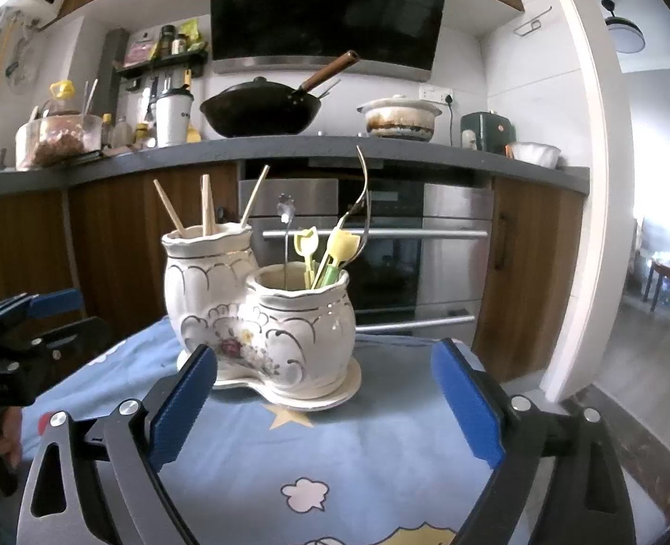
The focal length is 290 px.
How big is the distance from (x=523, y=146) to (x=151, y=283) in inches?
44.67

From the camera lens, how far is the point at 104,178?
46.9 cm

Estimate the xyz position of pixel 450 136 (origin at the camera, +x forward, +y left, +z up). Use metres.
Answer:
(1.100, -0.516, 0.594)

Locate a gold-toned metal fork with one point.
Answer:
(363, 192)

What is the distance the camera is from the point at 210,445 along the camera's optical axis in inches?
7.25

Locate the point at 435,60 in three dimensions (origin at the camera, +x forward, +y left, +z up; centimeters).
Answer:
(99.9, -47.0, 96.5)

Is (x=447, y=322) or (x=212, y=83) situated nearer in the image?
(x=447, y=322)

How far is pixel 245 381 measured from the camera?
23.9 centimetres

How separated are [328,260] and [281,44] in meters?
1.06

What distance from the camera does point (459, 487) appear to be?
0.14 metres

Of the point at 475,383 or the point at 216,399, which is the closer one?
the point at 475,383

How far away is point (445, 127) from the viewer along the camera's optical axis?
1086mm

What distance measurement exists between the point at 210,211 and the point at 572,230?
3.242ft

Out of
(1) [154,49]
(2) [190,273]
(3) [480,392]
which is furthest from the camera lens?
(1) [154,49]

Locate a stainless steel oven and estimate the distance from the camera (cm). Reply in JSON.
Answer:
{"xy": [448, 248], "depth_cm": 63.6}

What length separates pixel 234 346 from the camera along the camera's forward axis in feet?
0.72

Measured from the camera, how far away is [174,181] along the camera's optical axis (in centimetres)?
50.8

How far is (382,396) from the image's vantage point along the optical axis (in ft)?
0.83

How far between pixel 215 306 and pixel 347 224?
0.42 meters

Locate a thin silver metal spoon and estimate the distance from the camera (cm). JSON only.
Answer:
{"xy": [286, 213], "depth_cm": 27.2}
